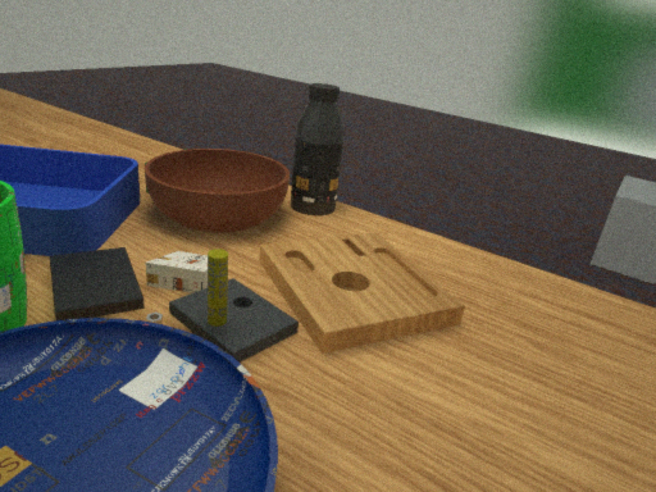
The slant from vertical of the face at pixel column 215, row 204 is 5°.
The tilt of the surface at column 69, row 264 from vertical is 90°.
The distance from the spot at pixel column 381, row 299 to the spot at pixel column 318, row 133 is 8 in.
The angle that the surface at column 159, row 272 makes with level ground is 89°.
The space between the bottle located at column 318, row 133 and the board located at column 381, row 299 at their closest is 3 in.
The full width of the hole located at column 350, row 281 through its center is 1 in.
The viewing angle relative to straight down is 64°.
